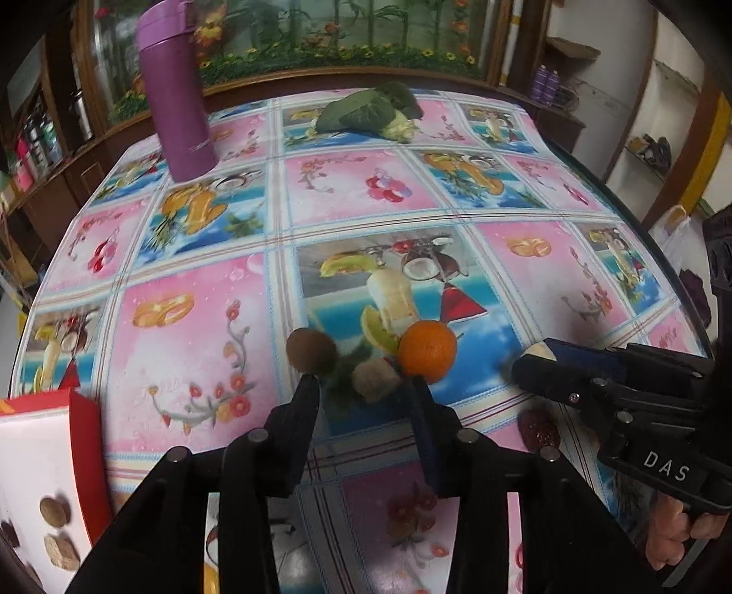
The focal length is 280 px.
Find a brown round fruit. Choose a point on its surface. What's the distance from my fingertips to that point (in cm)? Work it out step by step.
Where the fingertips would meet: at (362, 382), depth ~ 13.1 cm
Brown round fruit: at (311, 352), depth ~ 13.6 cm
Forward = object depth - fingertip depth = 13.6 - 13.1 = 0.5 cm
Right of the fingertips ~ -2.5 cm
Down from the fingertips ~ -1.4 cm
Total distance = sqrt(forward**2 + right**2 + down**2) = sqrt(0.5**2 + (-2.5)**2 + (-1.4)**2) = 2.9 cm
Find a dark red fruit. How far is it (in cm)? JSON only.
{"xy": [540, 430], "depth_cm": 12.6}
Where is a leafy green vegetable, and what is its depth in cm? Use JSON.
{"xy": [371, 114], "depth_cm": 28.6}
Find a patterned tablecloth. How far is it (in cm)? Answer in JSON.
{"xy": [192, 329], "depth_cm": 15.2}
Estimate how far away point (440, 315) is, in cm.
16.6
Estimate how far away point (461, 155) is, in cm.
30.2
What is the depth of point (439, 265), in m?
0.189
